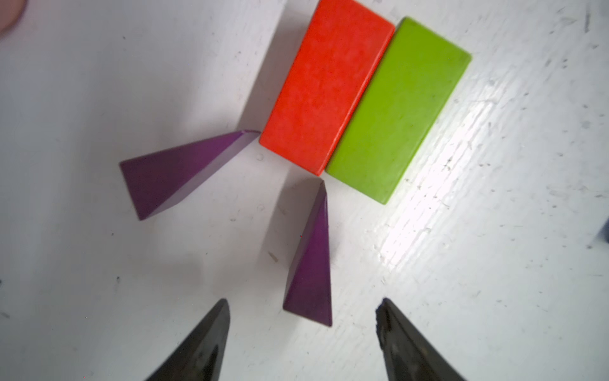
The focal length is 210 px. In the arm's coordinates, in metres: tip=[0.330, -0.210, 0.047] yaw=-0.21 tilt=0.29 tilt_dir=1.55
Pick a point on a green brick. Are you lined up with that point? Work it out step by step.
Green brick: pixel (423, 64)
Where the gripper would land: (304, 296)
Gap right in the picture ≈ 0.046 m
Gap up in the picture ≈ 0.094 m
Picture right, in the arm's axes = (cos(yaw), sin(yaw)) = (cos(-0.21), sin(-0.21)) = (0.978, -0.208)
Picture up, in the arm's axes = (-sin(yaw), cos(yaw)) = (0.208, 0.978)
Move = gap right × picture right + gap up × picture up = 0.046 × (0.978, -0.208) + 0.094 × (0.208, 0.978) = (0.065, 0.082) m
New position = tip + move = (0.330, -0.210) + (0.065, 0.082) = (0.395, -0.128) m
Distance to move = √(0.065² + 0.082²) = 0.105 m
Lined up (within 0.02 m)? 0.105 ≥ 0.02, so no
